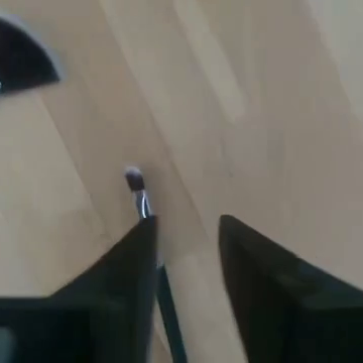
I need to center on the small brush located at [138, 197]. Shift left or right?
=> The answer is left.
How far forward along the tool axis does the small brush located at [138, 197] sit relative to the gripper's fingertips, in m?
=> About 0.067 m, forward only.
